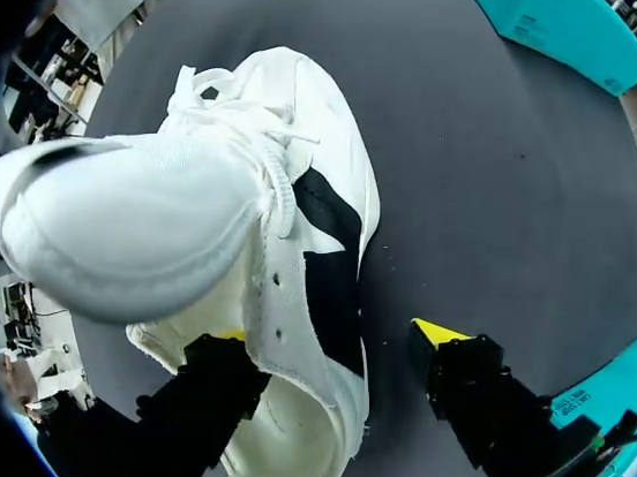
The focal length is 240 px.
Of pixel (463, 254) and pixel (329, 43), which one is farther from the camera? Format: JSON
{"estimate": "pixel (329, 43)"}
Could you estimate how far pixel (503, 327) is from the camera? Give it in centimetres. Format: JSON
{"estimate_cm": 14.0}
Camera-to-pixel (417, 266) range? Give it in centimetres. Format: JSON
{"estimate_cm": 15.6}
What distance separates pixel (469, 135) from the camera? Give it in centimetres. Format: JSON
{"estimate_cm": 15.4}
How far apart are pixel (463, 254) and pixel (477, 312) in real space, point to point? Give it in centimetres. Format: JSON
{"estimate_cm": 4.7}
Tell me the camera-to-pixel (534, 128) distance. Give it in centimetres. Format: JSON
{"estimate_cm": 14.2}
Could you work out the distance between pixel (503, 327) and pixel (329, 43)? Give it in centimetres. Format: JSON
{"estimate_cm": 29.8}
